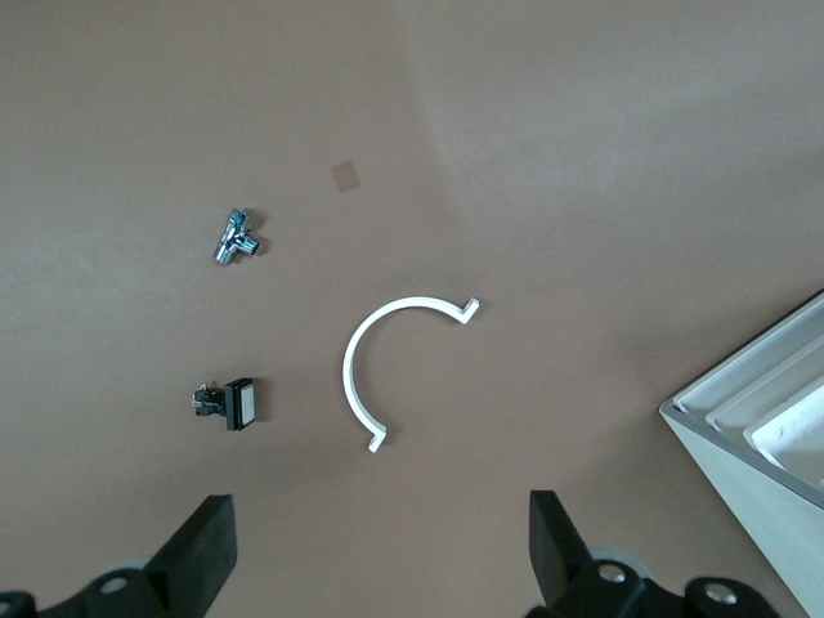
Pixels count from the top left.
Along the tool's pointing axis, how far past the tip is the white curved strip at pixel (458, 314)? Answer in a sentence.
Answer: The white curved strip at pixel (458, 314) is 0.363 m ahead.
Which way should I jog the tool to line it up with the white curved strip at pixel (458, 314), left or right? Tell me briefly.
Answer: right
how much up/down does the arm need to go, in the gripper's own frame, to face the white curved strip at pixel (458, 314) straight on
Answer in a sentence.
Answer: Offset is 0.030 m up.
